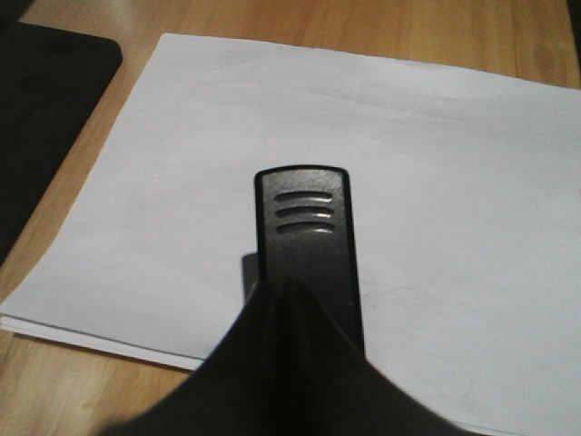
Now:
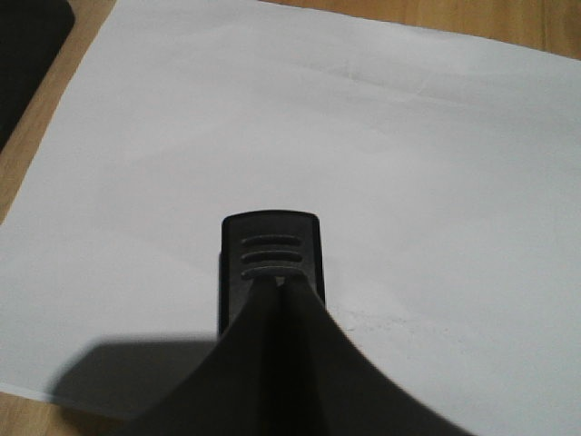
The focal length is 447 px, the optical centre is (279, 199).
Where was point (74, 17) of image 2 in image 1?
[122, 56]
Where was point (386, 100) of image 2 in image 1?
[386, 116]
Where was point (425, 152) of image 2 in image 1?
[421, 155]
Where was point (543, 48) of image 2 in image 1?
[517, 76]
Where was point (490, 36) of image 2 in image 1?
[471, 67]
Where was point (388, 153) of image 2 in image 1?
[390, 157]
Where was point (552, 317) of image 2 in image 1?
[539, 284]
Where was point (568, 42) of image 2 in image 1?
[537, 70]
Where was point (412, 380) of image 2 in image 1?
[420, 337]
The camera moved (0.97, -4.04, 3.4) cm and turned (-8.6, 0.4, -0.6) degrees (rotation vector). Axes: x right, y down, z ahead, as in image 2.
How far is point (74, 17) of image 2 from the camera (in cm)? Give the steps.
Match in image 1: (122, 56)
Lens distortion: small
With the camera's turn undone = (122, 56) rotated by (8.6, -0.4, 0.6) degrees = (110, -25)
Disparity in y = -25 − 17 = -42 px
Pixels from centre = -25 − 199 = -224 px
Depth = (focal length × move down − pixels from centre × move ahead) ÷ disparity = (447 × (-4.04) − (-224) × 3.4) ÷ (-42) = (-1805.88 − (-761.6)) ÷ (-42) = -1044.28 ÷ (-42) = 24.9 cm
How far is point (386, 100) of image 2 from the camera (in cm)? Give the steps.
Match in image 1: (386, 116)
Lens distortion: small
With the camera's turn undone = (386, 116) rotated by (8.6, -0.4, 0.6) degrees = (388, 45)
Disparity in y = 45 − 100 = -55 px
Pixels from centre = 45 − 199 = -154 px
Depth = (focal length × move down − pixels from centre × move ahead) ÷ disparity = (447 × (-4.04) − (-154) × 3.4) ÷ (-55) = (-1805.88 − (-523.6)) ÷ (-55) = -1282.28 ÷ (-55) = 23.3 cm
